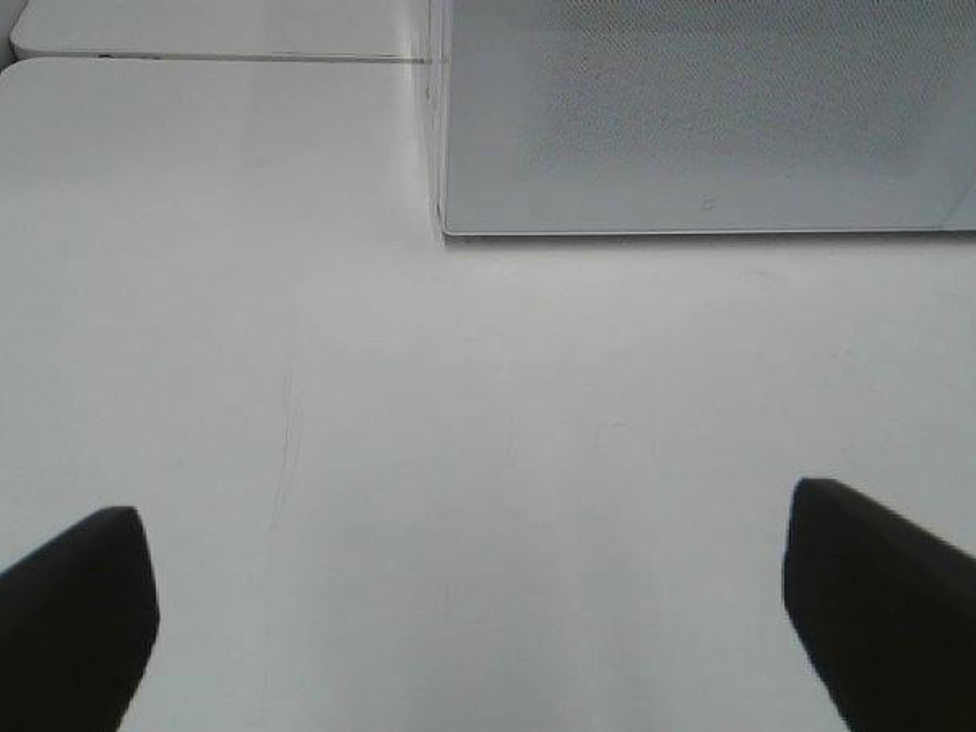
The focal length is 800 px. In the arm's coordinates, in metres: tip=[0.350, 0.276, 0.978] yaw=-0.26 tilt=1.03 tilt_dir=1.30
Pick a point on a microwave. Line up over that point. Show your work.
Microwave: at (583, 117)
Where the gripper would land: below the image
Error right in the image ≈ 0.075 m
Error up in the image ≈ 0.375 m
Image right, in the arm's axes = (cos(yaw), sin(yaw)) = (cos(-0.26), sin(-0.26)) = (0.966, -0.257)
Image up, in the arm's axes = (-sin(yaw), cos(yaw)) = (0.257, 0.966)
Move = error right × image right + error up × image up = 0.075 × (0.966, -0.257) + 0.375 × (0.257, 0.966) = (0.169, 0.343) m
New position = tip + move = (0.350, 0.276) + (0.169, 0.343) = (0.519, 0.619) m
Distance to move = √(0.169² + 0.343²) = 0.382 m
Lined up to begin with (within 0.02 m)? 0.382 ≥ 0.02, so no
